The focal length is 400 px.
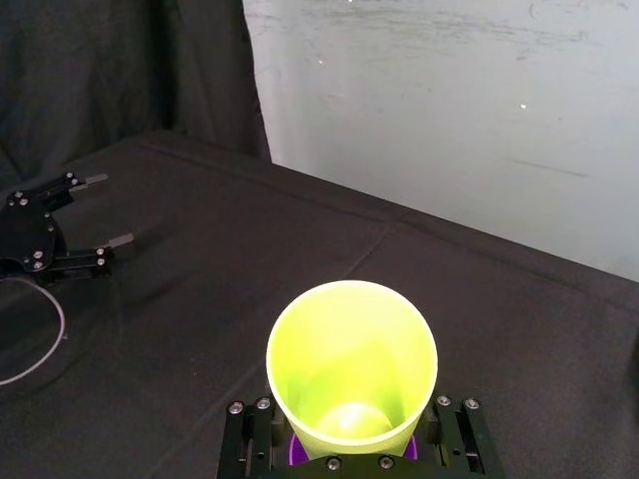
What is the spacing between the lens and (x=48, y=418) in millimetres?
323

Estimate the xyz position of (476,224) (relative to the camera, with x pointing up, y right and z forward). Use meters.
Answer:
(0.028, 0.302, 0.760)

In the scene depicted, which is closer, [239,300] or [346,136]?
[239,300]

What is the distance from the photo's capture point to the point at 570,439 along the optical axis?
0.867 ft

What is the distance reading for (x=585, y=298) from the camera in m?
0.353

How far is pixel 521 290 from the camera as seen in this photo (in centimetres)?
37.0

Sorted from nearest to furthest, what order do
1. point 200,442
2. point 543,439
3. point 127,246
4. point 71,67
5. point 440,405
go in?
point 440,405, point 543,439, point 200,442, point 127,246, point 71,67

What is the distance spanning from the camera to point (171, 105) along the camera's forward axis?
0.834 meters

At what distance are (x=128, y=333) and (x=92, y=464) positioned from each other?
0.400 ft

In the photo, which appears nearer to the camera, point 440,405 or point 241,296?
point 440,405

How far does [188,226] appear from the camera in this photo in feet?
1.703

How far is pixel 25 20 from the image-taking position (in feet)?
2.046

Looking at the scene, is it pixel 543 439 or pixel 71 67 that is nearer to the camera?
pixel 543 439

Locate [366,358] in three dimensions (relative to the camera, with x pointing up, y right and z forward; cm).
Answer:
(-5.3, 2.1, 17.7)

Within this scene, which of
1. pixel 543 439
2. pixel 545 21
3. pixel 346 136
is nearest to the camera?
pixel 543 439

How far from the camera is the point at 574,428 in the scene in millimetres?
269

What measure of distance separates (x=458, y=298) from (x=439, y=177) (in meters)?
0.437

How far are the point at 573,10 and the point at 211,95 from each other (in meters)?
0.639

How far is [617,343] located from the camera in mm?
316

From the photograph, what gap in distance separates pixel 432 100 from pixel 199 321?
53.9cm

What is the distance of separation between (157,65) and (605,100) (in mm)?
751

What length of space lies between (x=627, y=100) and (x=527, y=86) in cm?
12.5

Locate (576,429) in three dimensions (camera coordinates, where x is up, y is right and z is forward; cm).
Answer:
(-13.2, 17.8, 26.9)
